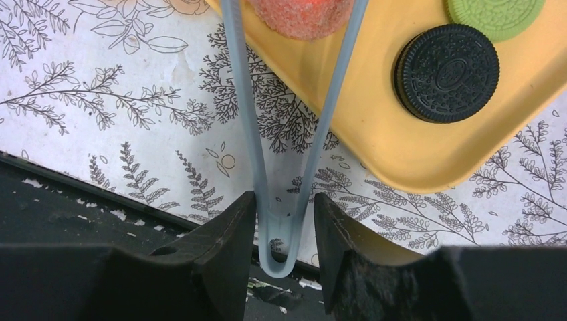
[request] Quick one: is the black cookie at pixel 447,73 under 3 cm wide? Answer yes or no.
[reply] No.
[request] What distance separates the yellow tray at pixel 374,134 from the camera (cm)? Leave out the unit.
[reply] 14.9
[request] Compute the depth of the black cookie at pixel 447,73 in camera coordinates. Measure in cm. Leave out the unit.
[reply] 13.3
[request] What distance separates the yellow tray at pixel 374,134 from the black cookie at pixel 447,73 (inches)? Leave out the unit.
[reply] 1.7
